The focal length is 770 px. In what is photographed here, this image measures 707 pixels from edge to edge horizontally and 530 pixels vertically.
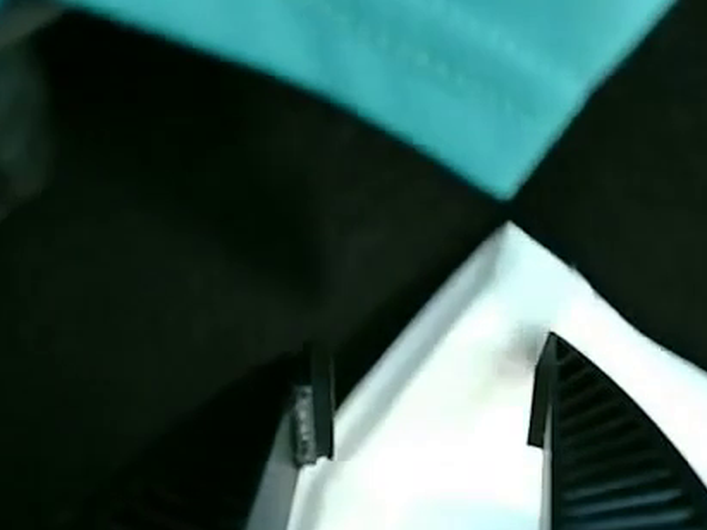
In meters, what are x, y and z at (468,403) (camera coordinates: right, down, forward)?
(0.023, 0.027, 0.151)

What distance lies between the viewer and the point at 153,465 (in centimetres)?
10.1

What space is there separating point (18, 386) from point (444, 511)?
0.091 metres

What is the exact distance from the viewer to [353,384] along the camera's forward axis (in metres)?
0.156

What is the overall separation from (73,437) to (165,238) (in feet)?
0.162

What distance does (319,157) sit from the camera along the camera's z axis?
5.70 inches

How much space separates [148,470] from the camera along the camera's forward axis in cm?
10.0

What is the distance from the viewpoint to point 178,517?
9.3 centimetres

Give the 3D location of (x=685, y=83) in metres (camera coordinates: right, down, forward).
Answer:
(0.060, -0.033, 0.136)

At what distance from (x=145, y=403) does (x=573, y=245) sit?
9.2cm

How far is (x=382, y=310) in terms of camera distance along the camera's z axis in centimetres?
15.1

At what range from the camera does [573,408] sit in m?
0.110

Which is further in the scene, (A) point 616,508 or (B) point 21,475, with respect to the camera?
(B) point 21,475

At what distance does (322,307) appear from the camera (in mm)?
153

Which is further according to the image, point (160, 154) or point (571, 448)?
point (160, 154)

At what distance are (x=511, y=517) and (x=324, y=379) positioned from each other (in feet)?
0.182

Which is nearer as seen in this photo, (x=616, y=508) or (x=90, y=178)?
(x=616, y=508)

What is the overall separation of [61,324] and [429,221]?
7.6 centimetres

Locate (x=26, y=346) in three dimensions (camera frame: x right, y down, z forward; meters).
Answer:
(-0.066, 0.016, 0.162)

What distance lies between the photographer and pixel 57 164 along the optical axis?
0.151 m
